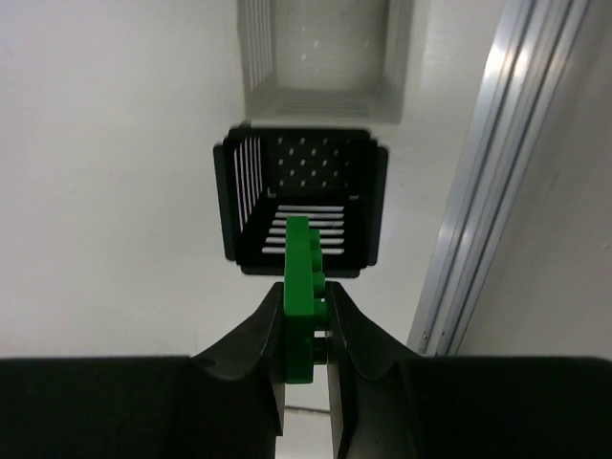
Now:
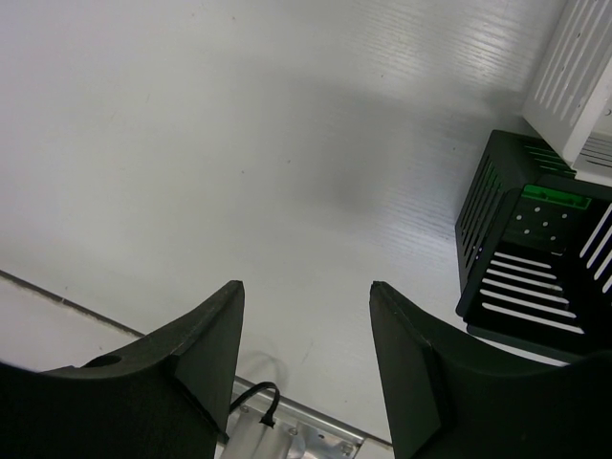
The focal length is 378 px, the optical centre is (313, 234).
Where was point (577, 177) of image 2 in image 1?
[252, 127]
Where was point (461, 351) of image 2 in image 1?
on the gripper
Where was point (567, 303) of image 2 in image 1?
[342, 232]
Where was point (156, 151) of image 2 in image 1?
out of view
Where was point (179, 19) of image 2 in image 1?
out of view
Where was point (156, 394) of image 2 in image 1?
on the gripper
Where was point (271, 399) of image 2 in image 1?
hidden
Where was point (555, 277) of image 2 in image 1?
[342, 215]
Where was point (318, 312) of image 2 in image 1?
[189, 303]
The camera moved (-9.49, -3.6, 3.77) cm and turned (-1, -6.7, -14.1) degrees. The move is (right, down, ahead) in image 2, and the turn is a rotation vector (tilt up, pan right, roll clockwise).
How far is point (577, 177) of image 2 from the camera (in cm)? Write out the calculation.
Match in image 1: (252, 127)
Lens distortion: small
With the camera's turn undone = (252, 127) rotated by (1, 6.7, 14.1) degrees = (325, 115)
Disparity in x = 325 - 577 = -252 px
Pixels from centre = 325 - 313 = 12 px
Depth = (focal length · move right - pixels from centre · move ahead) / disparity = (378 · (-9.49) - 12 · 3.77) / (-252) = (-3587.22 - 45.24) / (-252) = -3632.46 / (-252) = 14.4 cm
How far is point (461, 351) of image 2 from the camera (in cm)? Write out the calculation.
Match in image 1: it moves with the camera, so can't triangulate
Estimated depth ≈ 7.8 cm
